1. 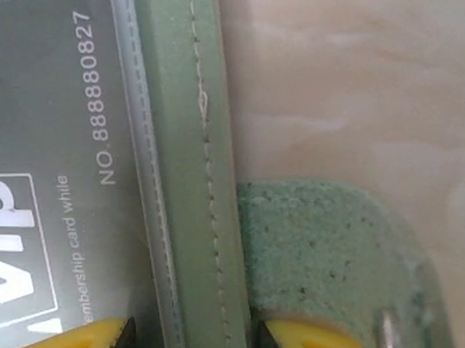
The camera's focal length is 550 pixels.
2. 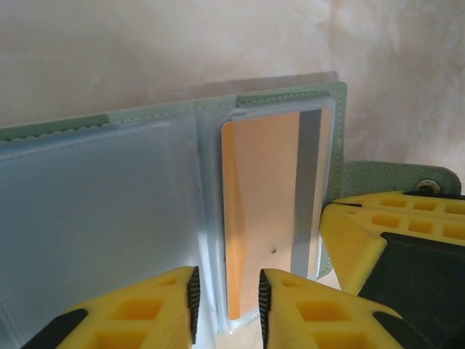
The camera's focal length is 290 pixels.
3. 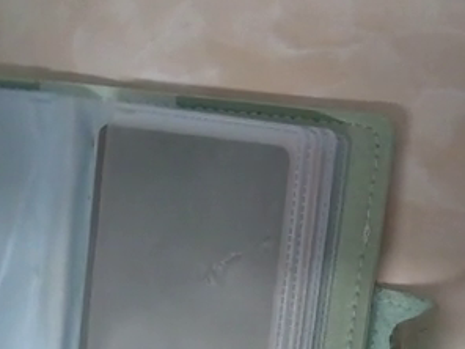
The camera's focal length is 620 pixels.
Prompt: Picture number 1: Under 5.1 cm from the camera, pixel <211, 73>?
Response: no

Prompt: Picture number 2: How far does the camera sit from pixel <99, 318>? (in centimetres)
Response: 6.1 cm

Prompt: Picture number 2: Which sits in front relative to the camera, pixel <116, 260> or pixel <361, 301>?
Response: pixel <361, 301>

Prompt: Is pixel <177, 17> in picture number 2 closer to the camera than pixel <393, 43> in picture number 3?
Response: yes

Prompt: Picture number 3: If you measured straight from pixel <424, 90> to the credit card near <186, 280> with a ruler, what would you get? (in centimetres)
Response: 7.7 cm

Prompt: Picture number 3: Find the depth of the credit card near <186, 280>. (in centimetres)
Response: 16.2 cm

